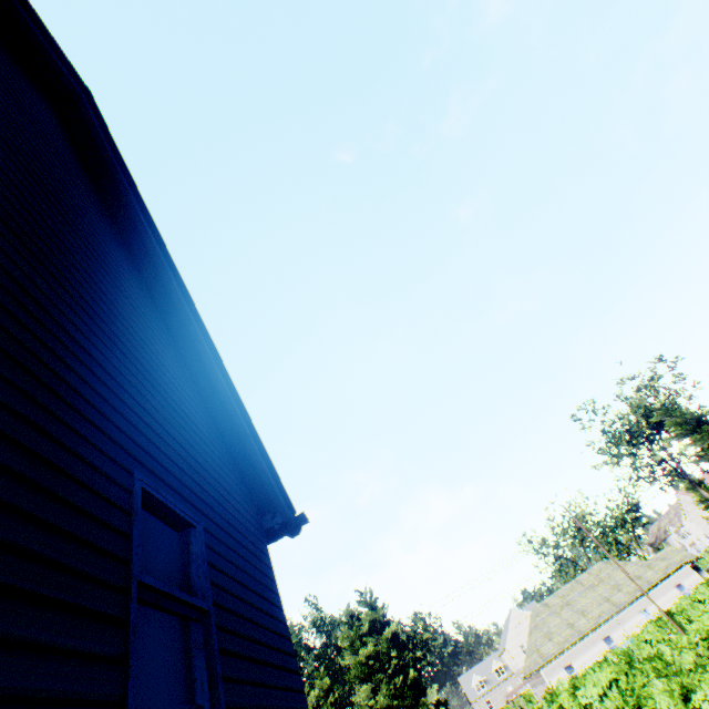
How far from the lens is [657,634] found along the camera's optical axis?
28953 mm

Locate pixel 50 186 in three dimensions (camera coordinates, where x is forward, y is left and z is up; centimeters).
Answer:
(354, 304, 168)

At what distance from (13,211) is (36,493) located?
2.27 m

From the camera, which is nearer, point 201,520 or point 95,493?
point 95,493

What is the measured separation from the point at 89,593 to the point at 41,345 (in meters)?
1.52

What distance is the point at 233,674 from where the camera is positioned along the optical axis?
2.70 metres

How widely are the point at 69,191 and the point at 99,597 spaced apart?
13.8 ft

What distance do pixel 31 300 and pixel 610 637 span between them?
52.8 metres

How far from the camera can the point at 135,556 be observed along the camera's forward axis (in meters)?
2.21

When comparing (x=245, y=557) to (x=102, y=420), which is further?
(x=245, y=557)

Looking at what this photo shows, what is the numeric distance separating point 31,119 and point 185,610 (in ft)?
16.9

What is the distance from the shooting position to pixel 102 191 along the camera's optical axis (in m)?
5.02

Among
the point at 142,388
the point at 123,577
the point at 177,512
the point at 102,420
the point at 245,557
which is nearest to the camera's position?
the point at 123,577

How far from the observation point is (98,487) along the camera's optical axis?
219 centimetres

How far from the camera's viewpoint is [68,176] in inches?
163

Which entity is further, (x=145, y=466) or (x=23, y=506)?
(x=145, y=466)

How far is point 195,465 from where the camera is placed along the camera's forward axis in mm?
3863

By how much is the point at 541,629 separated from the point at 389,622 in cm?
3171

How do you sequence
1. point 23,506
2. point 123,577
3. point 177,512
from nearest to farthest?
point 23,506 → point 123,577 → point 177,512

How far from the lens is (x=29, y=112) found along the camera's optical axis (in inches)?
153

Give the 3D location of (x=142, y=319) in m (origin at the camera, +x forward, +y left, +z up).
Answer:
(4.36, 2.61, 0.43)

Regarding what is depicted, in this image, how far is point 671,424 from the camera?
23.1 m

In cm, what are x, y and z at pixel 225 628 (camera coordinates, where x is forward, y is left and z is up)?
(289, 105, -224)
